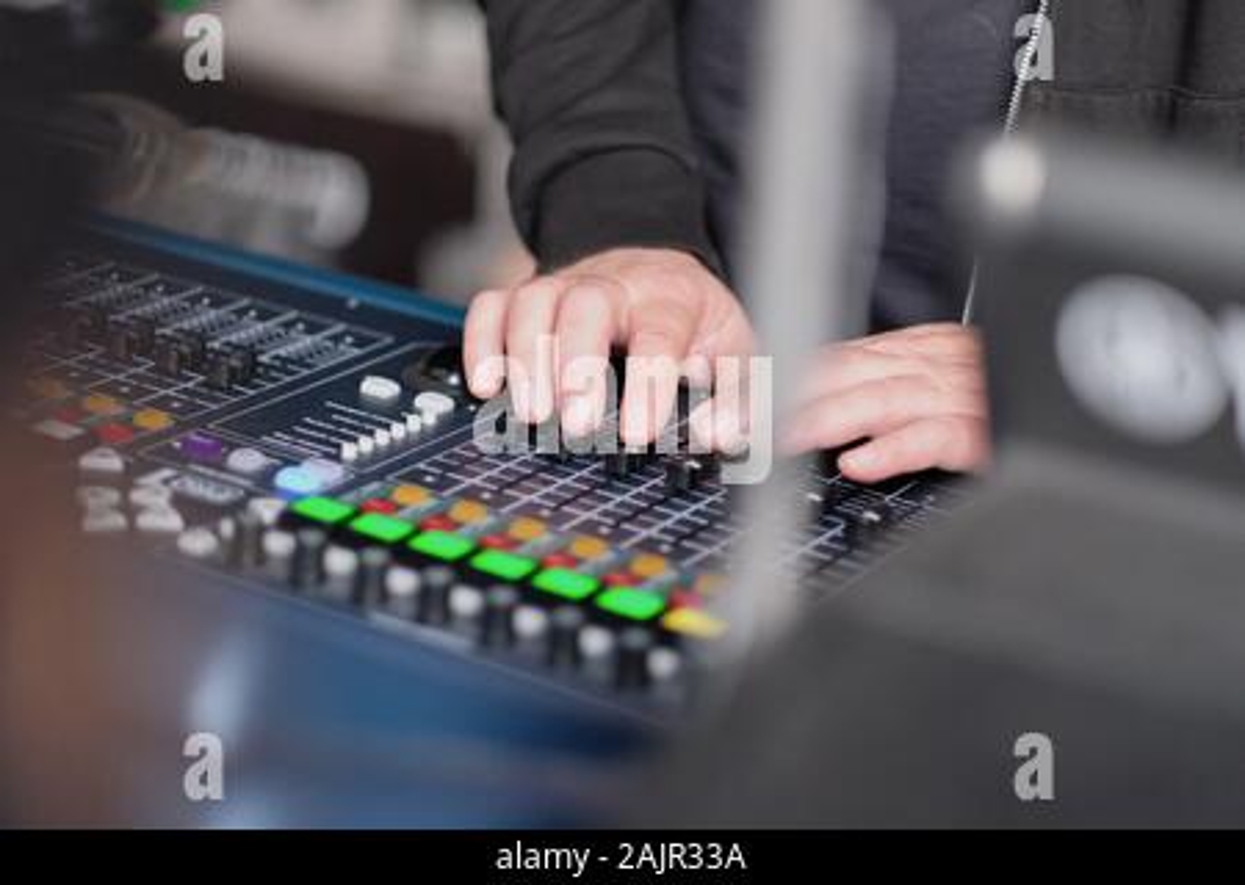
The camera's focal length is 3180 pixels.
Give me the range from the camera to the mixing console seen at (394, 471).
1.39m.
